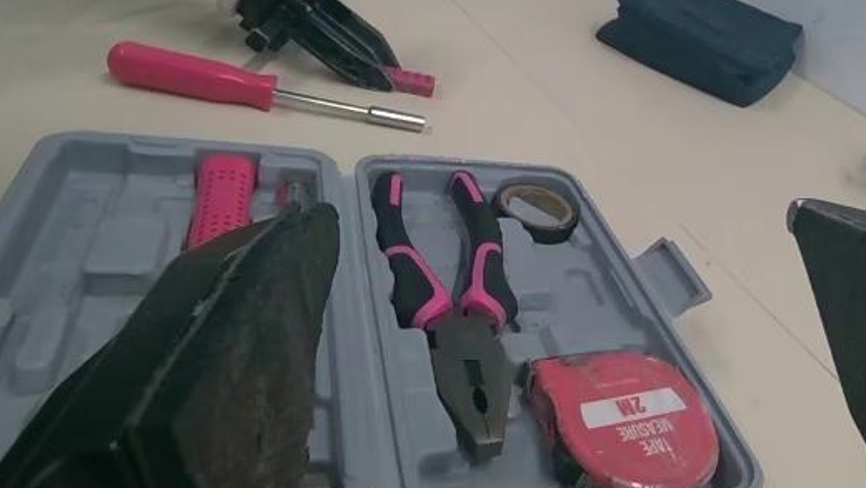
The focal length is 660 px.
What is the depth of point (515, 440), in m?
0.216
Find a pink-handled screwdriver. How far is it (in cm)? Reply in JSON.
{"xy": [140, 65], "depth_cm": 34.7}
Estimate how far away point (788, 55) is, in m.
0.717
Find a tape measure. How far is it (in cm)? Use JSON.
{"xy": [628, 427], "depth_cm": 21.7}
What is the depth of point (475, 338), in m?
0.238
